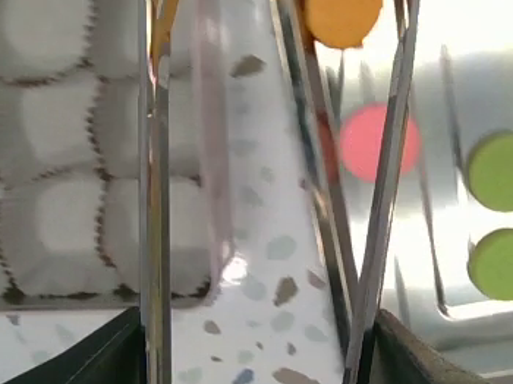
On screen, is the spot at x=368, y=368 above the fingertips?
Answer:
No.
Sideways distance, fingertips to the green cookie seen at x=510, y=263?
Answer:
Approximately 13.6 cm to the right.
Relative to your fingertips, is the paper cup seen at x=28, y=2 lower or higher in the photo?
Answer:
In the photo, the paper cup seen at x=28, y=2 appears higher than the fingertips.
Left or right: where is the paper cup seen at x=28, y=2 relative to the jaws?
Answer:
My answer: left.
